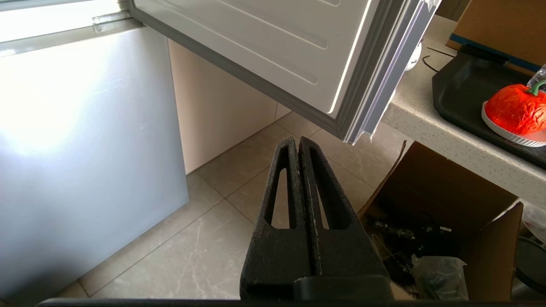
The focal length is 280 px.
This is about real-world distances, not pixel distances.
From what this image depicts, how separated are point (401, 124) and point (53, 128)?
0.731 metres

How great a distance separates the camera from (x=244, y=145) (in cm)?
148.1

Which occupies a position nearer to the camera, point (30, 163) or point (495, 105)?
point (495, 105)

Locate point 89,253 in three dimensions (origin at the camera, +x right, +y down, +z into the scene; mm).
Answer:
(-627, 315, 903)

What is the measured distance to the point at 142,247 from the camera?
3.490 feet

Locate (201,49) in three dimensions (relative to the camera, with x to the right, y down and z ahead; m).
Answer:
(-0.144, -0.209, 0.518)

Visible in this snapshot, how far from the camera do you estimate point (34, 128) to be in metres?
0.578

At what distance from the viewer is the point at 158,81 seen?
75.9cm

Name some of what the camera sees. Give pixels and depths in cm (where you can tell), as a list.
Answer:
- open cardboard box [448,204]
- black tray [465,94]
- orange-red lumpy fruit [516,108]: 40.8 cm

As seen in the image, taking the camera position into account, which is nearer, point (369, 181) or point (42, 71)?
point (42, 71)

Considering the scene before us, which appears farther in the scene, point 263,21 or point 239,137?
point 239,137

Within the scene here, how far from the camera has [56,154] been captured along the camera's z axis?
64.5 cm

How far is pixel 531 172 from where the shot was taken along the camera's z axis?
1.205ft

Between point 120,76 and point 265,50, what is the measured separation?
439 mm

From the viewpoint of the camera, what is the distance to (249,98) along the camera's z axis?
1.283 meters

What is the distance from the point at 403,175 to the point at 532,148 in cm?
94.0

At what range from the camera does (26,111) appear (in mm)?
552

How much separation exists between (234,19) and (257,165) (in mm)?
994
